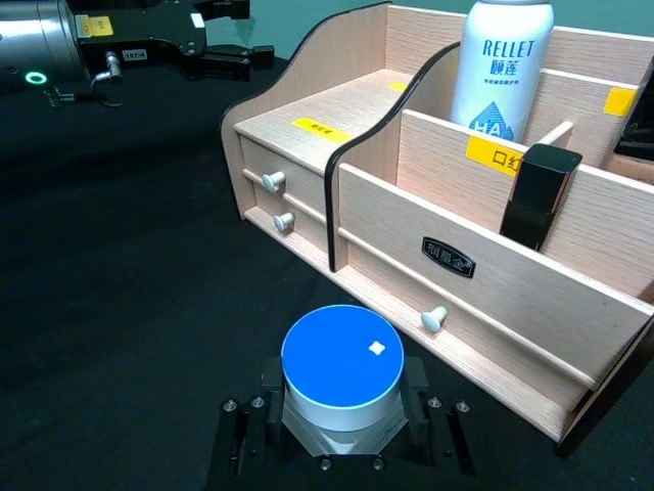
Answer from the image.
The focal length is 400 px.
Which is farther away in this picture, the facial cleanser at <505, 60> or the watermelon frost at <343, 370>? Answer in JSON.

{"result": "facial cleanser"}

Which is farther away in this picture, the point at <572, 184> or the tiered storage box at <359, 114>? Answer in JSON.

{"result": "tiered storage box at <359, 114>"}

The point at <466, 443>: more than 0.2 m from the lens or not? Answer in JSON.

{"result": false}

